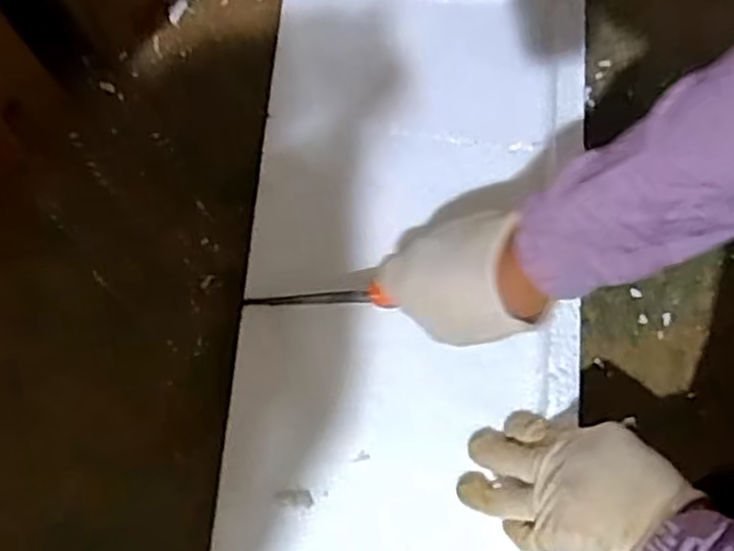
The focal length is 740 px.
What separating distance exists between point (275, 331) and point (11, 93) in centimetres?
23.9

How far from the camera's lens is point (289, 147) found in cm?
54.9

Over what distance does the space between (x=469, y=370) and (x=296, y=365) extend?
4.59 inches

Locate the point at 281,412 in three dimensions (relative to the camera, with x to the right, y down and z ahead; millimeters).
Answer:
(-56, 92, 492)

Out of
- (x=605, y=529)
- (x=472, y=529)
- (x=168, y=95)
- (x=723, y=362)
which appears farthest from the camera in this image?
(x=168, y=95)

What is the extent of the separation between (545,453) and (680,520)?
95 millimetres

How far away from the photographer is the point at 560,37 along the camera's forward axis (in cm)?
56.1

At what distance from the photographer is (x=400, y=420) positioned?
19.28 inches

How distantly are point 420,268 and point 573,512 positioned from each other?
0.159 meters

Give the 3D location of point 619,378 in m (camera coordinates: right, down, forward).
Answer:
(0.180, 0.074, 0.518)

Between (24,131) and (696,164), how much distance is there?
0.451 metres

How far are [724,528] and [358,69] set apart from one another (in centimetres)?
39.1

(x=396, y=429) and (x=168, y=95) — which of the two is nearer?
(x=396, y=429)

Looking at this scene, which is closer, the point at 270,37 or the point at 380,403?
the point at 380,403

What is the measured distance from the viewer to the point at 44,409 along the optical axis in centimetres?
51.9

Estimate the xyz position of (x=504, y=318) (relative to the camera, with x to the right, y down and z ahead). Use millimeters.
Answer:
(72, 23, 382)

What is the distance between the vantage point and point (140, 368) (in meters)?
0.535

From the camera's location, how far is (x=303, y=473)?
1.569ft

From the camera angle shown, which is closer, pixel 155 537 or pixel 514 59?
pixel 155 537

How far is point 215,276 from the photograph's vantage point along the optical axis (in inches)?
21.76

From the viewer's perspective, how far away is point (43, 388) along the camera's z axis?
1.711 ft

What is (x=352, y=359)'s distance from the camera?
50.3 centimetres

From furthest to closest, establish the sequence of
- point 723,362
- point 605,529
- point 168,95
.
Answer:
point 168,95, point 723,362, point 605,529
